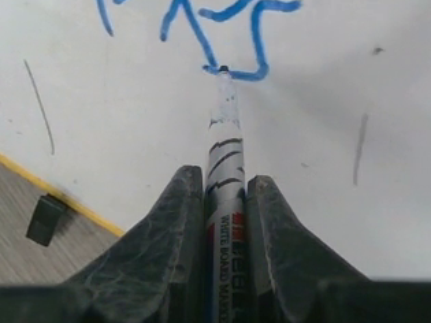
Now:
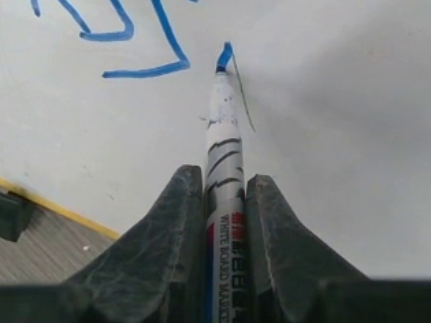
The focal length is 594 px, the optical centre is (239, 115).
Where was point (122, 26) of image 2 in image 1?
[255, 68]
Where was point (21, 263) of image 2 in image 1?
[42, 266]
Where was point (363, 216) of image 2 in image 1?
out of view
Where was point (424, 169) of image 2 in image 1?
out of view
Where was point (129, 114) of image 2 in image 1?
hidden
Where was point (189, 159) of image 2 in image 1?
hidden
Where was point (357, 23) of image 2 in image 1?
out of view
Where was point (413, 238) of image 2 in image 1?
out of view
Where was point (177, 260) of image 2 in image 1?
on the gripper
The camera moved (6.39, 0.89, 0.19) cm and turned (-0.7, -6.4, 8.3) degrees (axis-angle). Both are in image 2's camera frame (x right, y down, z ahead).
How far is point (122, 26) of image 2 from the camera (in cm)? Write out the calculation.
Same point in image 1: (255, 68)
Lens distortion: small
Without the rotation = (255, 68) rotated by (0.7, 6.4, -8.3) degrees = (314, 54)
Shift in x = 314 - 122 = 192 px
Pixels from centre = 314 - 239 = 75 px
Depth = (focal length * move right - pixels from centre * move ahead) / shift = (594 * 6.39 - 75 * 0.19) / 192 = (3795.66 - 14.25) / 192 = 3781.41 / 192 = 19.7 cm
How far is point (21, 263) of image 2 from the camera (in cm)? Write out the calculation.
Same point in image 1: (42, 266)
Lens distortion: small
Without the rotation = (42, 266) rotated by (0.7, 6.4, -8.3) degrees = (136, 276)
Shift in x = 136 - 21 = 115 px
Pixels from centre = 136 - 239 = -103 px
Depth = (focal length * move right - pixels from centre * move ahead) / shift = (594 * 6.39 - (-103) * 0.19) / 115 = (3795.66 - (-19.57)) / 115 = 3815.23 / 115 = 33.2 cm
